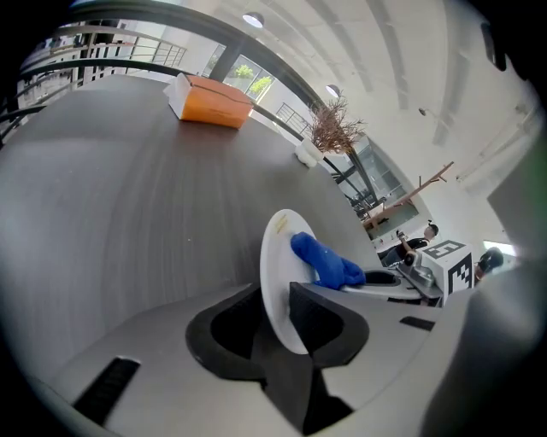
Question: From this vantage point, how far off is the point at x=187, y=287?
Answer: The point at x=187, y=287 sits about 0.09 m away.

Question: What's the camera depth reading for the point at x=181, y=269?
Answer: It's 0.09 m away.

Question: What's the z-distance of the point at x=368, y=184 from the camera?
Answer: About 1.64 m from the camera.

